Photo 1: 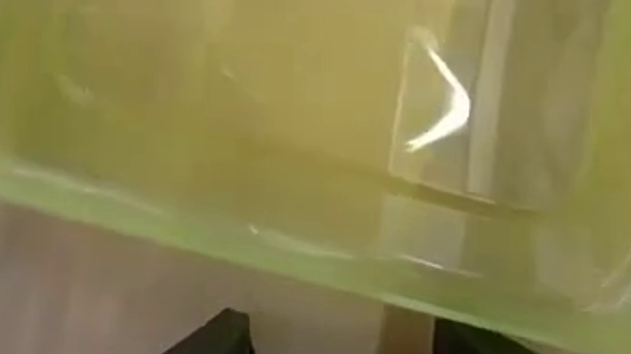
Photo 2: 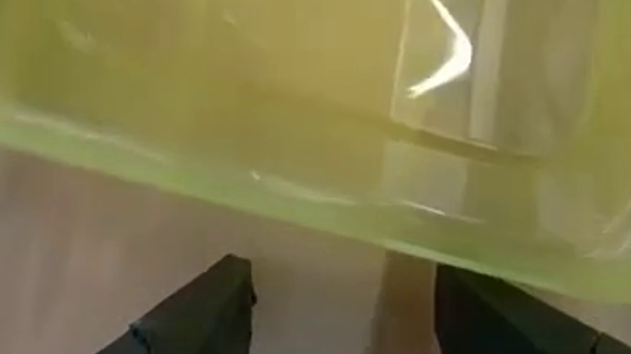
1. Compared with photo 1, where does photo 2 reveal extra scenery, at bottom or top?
Bottom
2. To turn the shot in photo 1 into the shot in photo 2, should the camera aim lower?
Yes
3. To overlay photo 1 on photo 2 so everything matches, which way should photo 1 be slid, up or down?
Up
